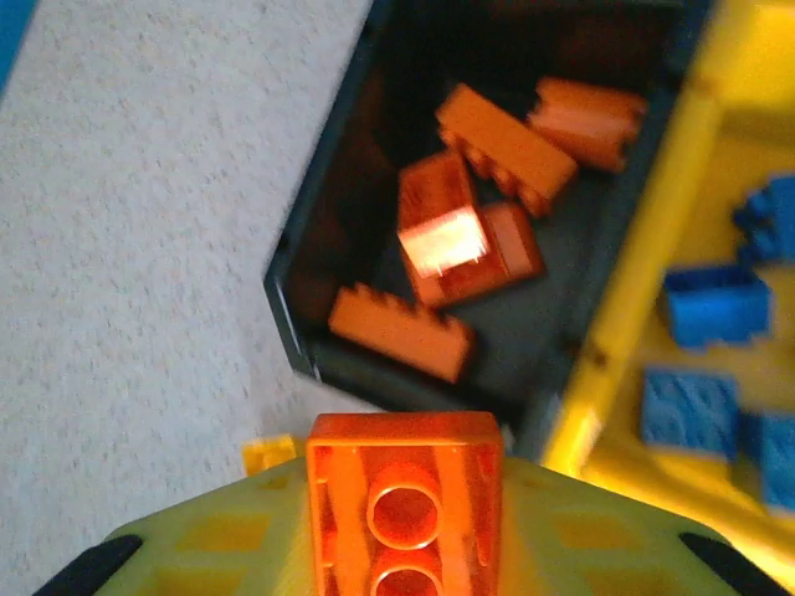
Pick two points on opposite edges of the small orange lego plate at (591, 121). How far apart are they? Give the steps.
True span: about 3.0 cm
Opposite edges: (574, 157), (595, 85)
Span in pixels = sqrt((595 - 574)^2 + (157 - 85)^2) = 75 px
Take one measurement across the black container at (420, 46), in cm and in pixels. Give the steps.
True span: about 11.5 cm
Opposite edges: (323, 132), (625, 231)
Span in pixels = sqrt((625 - 323)^2 + (231 - 132)^2) = 318 px
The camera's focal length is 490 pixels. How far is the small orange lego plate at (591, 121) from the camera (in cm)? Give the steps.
Distance = focal length * true span / span in pixels = 490 * 3.0 / 75 = 19.6 cm
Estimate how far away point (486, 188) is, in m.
0.241
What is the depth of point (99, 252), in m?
0.332
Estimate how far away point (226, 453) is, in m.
0.278
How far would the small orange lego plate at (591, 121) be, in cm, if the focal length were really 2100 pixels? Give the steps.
Distance = focal length * true span / span in pixels = 2100 * 3.0 / 75 = 84.0 cm
